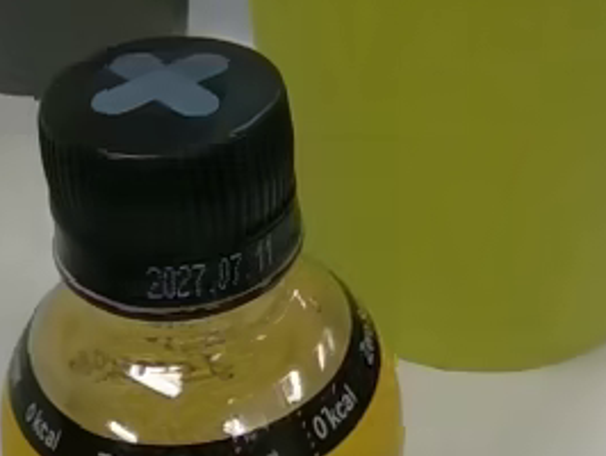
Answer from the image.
Pulling the black cap at column 158, row 172 to centre it in the picture: is the leading edge its right or left side? -> right
Of the two upright gridlines in a rule-of-thirds overlay, which one, left or right, is more distant from the black cap at column 158, row 172? -> right
